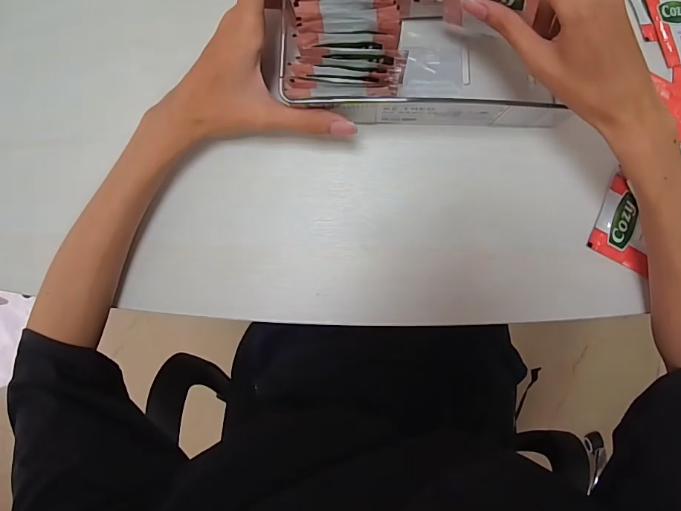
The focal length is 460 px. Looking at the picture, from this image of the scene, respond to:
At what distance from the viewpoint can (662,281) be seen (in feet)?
0.929

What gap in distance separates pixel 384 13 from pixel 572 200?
20.4 cm

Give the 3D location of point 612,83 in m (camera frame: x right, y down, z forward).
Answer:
(0.159, -0.099, 0.220)

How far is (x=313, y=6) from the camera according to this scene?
0.257m

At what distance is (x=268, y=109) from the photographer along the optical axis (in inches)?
11.41

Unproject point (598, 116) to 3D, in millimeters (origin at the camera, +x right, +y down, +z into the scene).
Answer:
(156, -82, 236)

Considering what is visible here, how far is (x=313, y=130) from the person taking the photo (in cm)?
29.3

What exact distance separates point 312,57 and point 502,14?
0.125m

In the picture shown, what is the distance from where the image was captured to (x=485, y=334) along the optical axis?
22.94 inches

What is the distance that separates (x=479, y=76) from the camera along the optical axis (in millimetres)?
327

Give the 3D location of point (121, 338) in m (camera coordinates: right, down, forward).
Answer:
(-0.579, 0.230, 1.097)

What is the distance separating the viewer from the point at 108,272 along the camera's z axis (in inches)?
12.78

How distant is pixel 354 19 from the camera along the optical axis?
0.259 meters

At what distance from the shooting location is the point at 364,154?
1.116ft
